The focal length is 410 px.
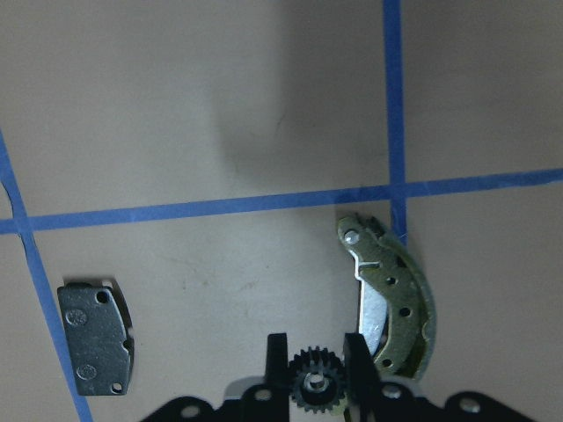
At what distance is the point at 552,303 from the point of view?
29.3 centimetres

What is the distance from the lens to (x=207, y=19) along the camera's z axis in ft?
0.741

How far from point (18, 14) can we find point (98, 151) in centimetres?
8.3

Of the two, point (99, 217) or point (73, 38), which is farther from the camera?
point (99, 217)

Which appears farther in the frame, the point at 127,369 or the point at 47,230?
the point at 127,369

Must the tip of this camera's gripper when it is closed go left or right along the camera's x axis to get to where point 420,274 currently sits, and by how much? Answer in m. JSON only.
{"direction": "right", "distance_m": 0.070}

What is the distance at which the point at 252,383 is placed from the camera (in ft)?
0.407

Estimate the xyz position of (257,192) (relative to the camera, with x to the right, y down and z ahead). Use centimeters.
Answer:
(-1.7, -1.3, 26.0)

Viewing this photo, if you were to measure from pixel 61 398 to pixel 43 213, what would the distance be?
0.150 metres

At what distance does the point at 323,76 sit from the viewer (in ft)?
0.778

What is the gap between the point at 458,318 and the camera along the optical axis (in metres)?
0.295

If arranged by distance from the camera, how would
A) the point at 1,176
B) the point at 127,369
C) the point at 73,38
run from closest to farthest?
the point at 73,38
the point at 1,176
the point at 127,369

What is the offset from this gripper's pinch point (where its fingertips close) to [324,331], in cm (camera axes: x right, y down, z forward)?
(1.7, 2.8, 13.4)

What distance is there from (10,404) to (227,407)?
11.41 inches

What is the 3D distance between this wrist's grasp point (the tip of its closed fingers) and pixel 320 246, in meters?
0.118

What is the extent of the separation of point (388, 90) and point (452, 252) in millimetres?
118

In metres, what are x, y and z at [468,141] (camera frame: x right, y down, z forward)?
(0.114, -0.044, 0.252)

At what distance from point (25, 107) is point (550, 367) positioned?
1.334ft

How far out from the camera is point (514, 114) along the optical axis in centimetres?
24.7

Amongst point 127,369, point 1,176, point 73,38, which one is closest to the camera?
point 73,38

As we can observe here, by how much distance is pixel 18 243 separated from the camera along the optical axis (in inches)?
10.50

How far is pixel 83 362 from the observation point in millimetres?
287

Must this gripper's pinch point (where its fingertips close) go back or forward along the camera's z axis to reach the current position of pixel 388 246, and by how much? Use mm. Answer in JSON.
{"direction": "forward", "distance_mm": 79}

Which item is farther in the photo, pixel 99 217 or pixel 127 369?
pixel 127 369

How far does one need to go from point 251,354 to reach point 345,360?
16.2cm

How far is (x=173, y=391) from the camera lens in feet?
1.017

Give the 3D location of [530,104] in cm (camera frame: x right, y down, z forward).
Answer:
(14.9, -6.5, 24.5)
